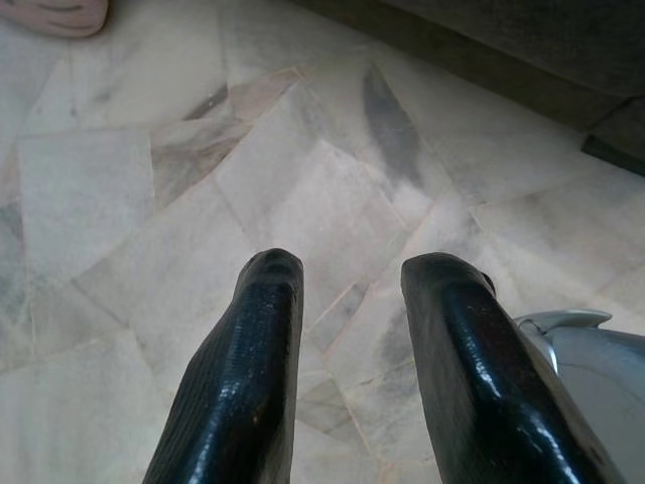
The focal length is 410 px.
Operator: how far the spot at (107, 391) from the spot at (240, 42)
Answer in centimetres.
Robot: About 68.1 centimetres
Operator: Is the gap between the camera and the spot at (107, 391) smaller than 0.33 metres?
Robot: No
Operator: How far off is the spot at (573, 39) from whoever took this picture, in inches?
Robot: About 14.7 inches
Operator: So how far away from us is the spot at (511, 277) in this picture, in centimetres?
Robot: About 62.9 centimetres
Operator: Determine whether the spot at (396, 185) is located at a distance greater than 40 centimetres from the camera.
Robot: Yes
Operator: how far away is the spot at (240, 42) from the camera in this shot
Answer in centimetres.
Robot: About 77.5 centimetres
